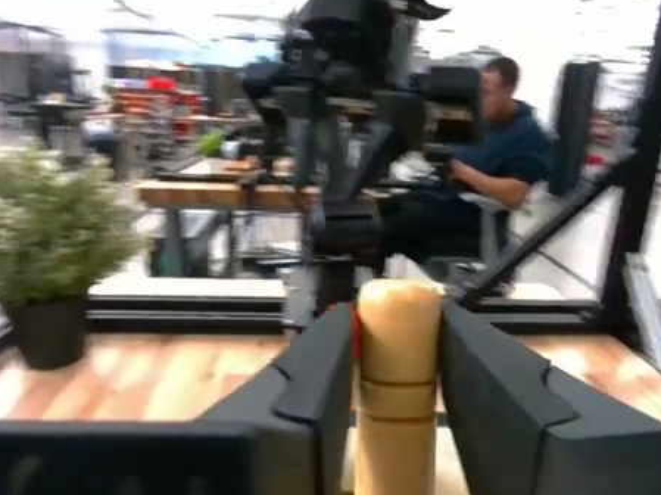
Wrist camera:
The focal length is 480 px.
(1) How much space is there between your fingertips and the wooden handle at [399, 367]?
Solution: Approximately 0.6 inches.
